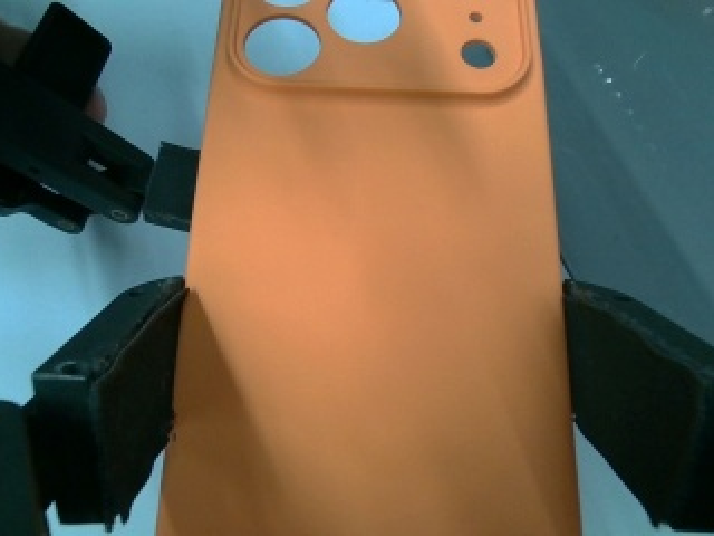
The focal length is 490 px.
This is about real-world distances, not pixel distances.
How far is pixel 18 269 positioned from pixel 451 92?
16.8 cm

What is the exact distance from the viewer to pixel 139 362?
0.07 meters

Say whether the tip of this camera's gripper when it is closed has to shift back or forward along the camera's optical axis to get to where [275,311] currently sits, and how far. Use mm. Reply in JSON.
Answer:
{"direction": "back", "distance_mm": 31}

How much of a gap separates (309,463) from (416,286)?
34 millimetres

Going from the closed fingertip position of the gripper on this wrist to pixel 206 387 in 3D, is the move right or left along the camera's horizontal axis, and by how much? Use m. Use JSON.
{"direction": "left", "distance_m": 0.025}

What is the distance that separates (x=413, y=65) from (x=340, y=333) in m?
0.05

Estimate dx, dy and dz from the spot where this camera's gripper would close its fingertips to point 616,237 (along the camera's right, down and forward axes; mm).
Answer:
(94, -17, 71)

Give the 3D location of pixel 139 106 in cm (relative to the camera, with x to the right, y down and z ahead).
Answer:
(-9.1, -6.8, 19.5)

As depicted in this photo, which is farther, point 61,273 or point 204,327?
point 61,273

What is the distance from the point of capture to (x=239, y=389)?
0.258 feet

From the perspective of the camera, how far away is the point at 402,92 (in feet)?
0.30

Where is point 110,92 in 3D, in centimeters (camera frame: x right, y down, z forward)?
(-10.5, -7.4, 19.8)

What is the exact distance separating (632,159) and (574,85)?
1.49 inches

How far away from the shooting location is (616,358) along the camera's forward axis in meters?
0.07

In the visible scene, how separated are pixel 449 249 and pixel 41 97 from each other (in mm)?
102

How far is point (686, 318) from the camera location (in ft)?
0.57

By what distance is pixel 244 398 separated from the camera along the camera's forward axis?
78 mm

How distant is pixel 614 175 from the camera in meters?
0.19

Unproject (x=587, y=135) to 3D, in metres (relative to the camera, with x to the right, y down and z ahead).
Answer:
(0.090, -0.052, 0.196)

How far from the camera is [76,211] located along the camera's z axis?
5.35 inches

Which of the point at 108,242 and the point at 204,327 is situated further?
the point at 108,242

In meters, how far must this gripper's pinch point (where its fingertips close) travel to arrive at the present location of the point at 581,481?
0.10

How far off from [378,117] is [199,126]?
0.13m

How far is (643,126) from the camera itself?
19.9 cm
